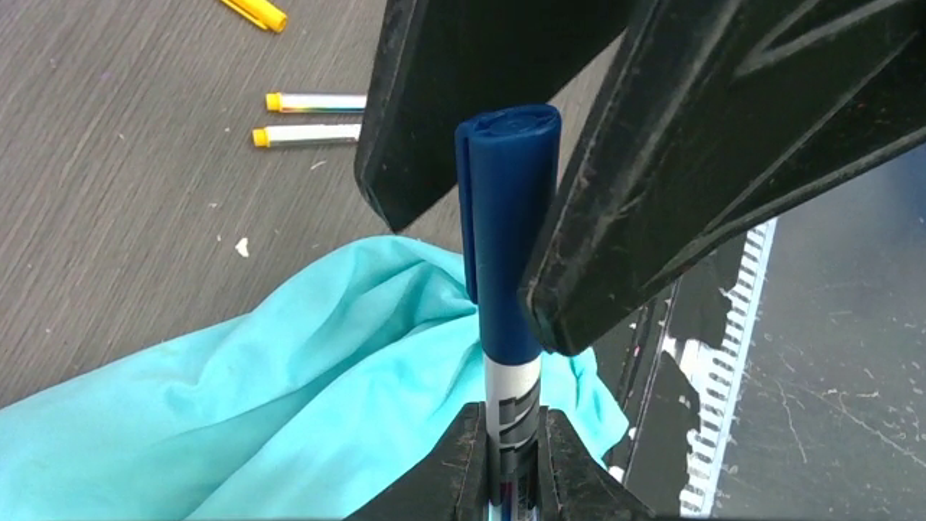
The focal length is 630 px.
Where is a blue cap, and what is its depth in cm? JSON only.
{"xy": [509, 137], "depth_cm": 7.5}
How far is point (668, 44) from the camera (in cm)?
6.1
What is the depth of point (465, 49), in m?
0.09
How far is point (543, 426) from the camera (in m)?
0.12
